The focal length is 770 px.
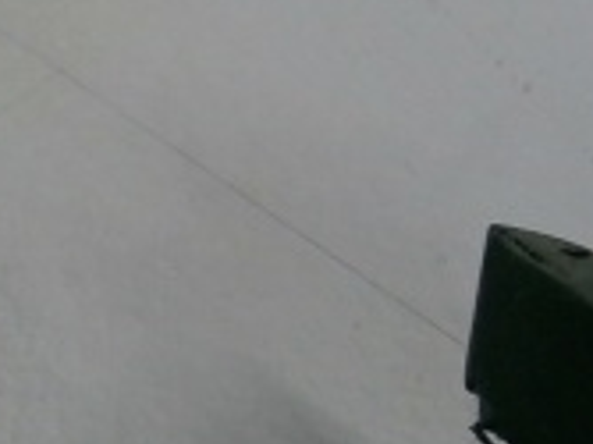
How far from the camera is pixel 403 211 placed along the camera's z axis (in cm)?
16.8

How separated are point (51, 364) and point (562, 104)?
132 mm

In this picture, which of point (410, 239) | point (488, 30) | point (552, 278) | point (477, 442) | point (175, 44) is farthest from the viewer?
point (488, 30)

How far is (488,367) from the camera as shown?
101 millimetres

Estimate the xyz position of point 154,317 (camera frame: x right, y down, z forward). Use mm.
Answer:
(-27, 18, 142)

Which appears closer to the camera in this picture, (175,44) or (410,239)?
(410,239)

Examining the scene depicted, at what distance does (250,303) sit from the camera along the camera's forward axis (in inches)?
5.81

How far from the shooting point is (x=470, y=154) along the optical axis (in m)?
0.181

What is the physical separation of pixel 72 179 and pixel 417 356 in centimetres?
7.6

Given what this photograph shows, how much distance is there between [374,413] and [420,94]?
8.2 centimetres

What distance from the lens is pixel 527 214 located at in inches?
6.82

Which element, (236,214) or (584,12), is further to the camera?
(584,12)

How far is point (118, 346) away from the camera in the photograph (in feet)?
0.449

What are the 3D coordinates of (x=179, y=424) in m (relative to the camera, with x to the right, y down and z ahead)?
(-0.020, 0.035, 0.131)

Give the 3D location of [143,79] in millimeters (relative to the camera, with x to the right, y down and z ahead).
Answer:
(-36, -33, 178)

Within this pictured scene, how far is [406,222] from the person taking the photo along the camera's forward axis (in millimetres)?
166

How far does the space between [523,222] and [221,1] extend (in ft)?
0.295

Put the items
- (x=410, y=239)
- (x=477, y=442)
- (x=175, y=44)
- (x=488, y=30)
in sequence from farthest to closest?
(x=488, y=30) → (x=175, y=44) → (x=410, y=239) → (x=477, y=442)

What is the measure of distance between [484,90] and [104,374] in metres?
0.114

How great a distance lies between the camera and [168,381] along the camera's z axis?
13.5 cm

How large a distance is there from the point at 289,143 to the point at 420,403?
0.062 meters

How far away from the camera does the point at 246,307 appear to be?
147 millimetres

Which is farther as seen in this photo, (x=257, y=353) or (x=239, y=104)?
(x=239, y=104)
